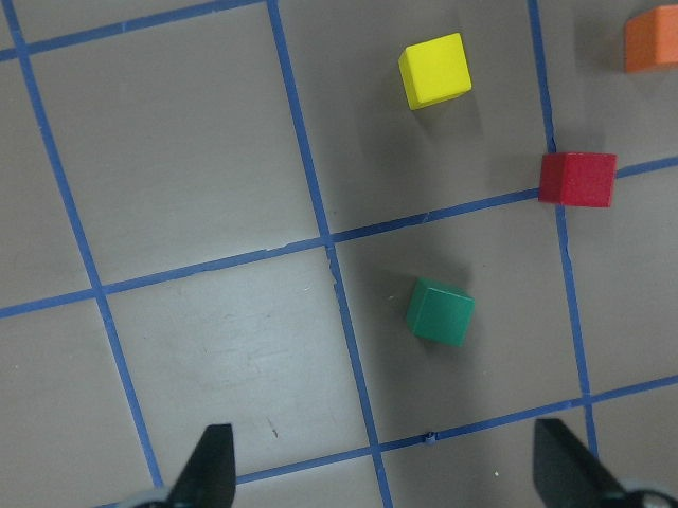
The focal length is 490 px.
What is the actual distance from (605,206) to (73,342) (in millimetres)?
549

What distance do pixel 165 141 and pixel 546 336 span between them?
1.459ft

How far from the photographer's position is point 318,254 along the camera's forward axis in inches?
19.94

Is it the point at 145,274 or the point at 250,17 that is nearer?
the point at 250,17

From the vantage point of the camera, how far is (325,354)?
52.5 cm

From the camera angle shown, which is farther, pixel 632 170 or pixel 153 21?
pixel 632 170

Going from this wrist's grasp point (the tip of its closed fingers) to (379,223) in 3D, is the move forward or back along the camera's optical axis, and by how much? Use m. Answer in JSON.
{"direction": "forward", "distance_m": 0.343}

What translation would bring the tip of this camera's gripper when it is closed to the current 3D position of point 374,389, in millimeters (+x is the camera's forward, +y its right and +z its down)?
(373, 22, 91)

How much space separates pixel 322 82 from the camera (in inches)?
18.84

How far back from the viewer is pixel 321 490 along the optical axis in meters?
0.550

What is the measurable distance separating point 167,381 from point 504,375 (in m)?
0.364

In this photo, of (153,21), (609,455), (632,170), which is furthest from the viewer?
(609,455)

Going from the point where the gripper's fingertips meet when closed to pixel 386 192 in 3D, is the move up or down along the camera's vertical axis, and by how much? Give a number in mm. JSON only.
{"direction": "up", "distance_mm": 121}

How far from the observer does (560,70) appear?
19.12 inches

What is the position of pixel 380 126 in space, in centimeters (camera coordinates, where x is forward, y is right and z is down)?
(48.8, 3.7, -12.6)

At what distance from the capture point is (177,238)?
1.634 feet

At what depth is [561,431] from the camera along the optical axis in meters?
0.133

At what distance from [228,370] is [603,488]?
1.502 feet

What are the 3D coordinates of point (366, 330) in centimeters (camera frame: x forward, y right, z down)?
(52.2, 2.4, 8.3)

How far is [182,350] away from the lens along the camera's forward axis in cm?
51.8

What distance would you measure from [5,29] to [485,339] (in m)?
0.567

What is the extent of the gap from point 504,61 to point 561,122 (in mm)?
84

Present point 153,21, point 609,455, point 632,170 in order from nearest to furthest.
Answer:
point 153,21 → point 632,170 → point 609,455

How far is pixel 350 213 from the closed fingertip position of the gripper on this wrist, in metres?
0.355

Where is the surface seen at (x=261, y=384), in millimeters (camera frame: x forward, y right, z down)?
(527, -89, 142)

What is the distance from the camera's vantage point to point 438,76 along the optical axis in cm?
43.6
